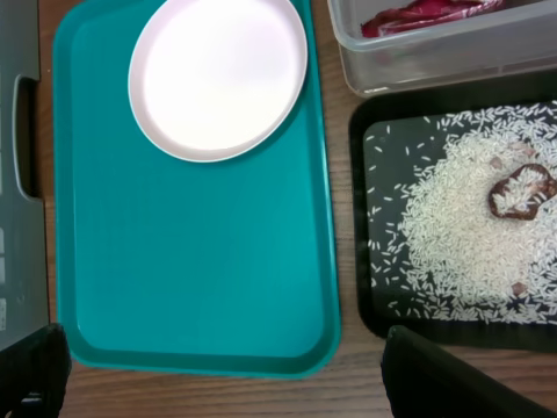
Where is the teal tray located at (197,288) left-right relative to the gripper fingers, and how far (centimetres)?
left: 2.8 cm
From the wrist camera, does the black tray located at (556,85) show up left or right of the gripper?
right
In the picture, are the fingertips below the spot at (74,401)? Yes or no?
no
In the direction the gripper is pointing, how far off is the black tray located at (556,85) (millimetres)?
around 219 mm
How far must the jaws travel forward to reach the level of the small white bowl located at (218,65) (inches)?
around 13.0 in
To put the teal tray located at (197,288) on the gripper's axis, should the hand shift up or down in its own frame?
down
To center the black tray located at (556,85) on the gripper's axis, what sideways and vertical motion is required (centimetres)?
right: 24.5 cm, then up: 3.9 cm
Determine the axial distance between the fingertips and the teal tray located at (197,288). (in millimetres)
around 235 mm
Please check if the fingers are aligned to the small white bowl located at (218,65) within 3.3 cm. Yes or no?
no
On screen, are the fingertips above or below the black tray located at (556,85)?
below
